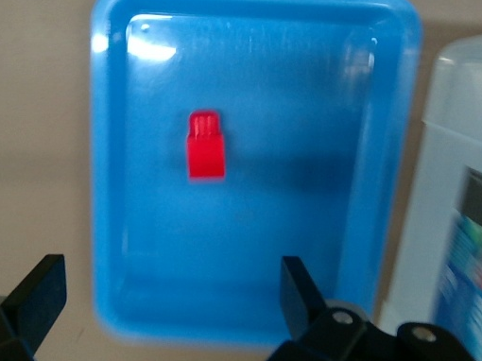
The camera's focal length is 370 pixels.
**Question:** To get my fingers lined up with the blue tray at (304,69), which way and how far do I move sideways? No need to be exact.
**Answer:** right 11 cm

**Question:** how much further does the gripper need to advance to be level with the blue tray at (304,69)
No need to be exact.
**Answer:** about 18 cm

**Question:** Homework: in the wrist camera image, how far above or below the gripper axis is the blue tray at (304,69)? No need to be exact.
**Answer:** up 11 cm

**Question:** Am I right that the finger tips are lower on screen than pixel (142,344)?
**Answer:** no

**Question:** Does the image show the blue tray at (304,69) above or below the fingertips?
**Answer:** above

